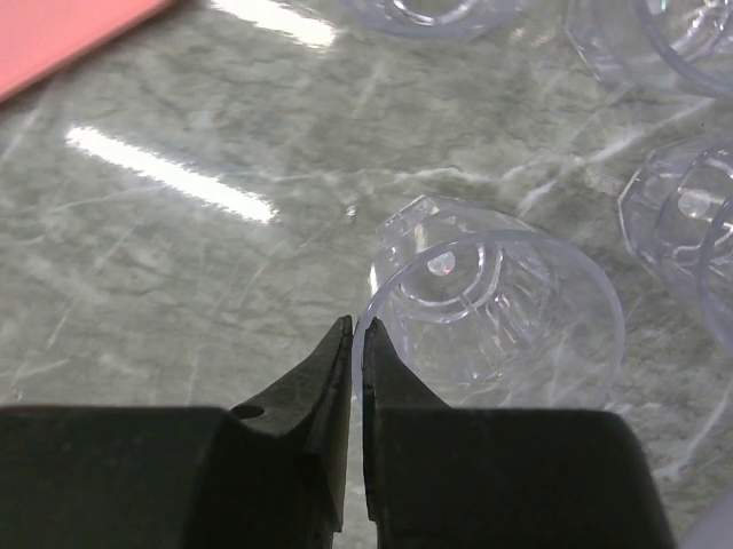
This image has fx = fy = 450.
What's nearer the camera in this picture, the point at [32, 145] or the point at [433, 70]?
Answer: the point at [433, 70]
